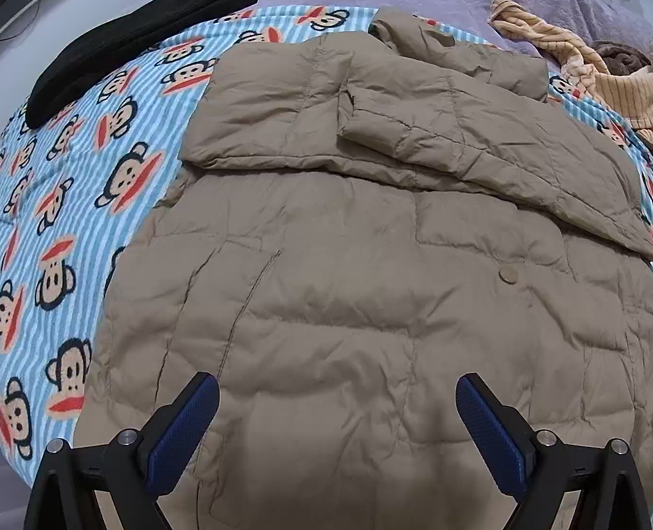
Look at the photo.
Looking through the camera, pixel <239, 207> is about 192 mm away.
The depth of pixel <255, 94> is 217 mm.
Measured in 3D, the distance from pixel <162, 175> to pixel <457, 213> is 251 mm.
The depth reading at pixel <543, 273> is 177 mm.
